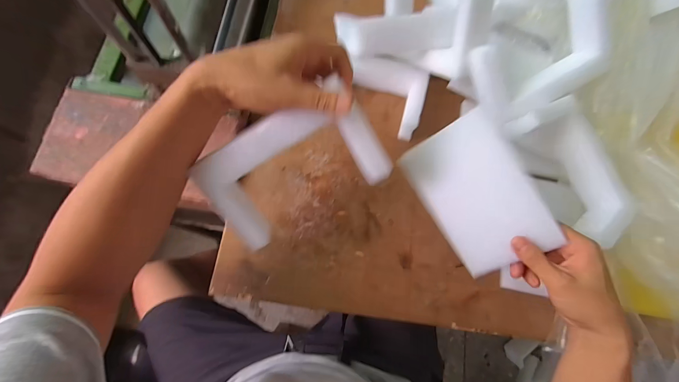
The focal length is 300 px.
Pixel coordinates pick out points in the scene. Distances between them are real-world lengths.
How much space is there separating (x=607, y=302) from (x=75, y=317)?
478 mm

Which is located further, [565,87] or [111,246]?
[565,87]

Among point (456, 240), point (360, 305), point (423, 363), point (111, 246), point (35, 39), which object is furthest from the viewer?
point (35, 39)

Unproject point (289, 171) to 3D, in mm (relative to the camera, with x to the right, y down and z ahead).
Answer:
(-80, -31, 484)

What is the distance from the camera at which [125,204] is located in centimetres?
26.2

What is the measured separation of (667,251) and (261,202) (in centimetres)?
53.4

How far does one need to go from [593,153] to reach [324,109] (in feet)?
1.17

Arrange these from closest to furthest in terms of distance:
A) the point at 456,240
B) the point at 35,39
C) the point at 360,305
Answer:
the point at 456,240, the point at 360,305, the point at 35,39

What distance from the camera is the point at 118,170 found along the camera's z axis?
252 mm

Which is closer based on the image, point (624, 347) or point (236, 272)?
point (624, 347)

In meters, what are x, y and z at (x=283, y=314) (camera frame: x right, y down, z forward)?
(-0.214, 0.474, 1.163)

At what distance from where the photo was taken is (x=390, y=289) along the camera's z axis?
1.419ft

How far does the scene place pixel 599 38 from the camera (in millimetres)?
389

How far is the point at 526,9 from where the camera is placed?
452 millimetres

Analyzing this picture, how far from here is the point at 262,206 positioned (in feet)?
1.51

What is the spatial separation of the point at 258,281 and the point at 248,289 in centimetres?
1.7

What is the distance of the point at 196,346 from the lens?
541 mm

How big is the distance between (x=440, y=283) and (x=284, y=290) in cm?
22.5

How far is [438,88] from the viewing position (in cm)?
49.8

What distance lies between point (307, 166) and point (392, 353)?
359 millimetres

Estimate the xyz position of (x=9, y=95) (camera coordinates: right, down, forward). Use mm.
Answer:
(-1015, -295, 931)

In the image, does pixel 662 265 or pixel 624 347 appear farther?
pixel 662 265

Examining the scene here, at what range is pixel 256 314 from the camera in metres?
1.17
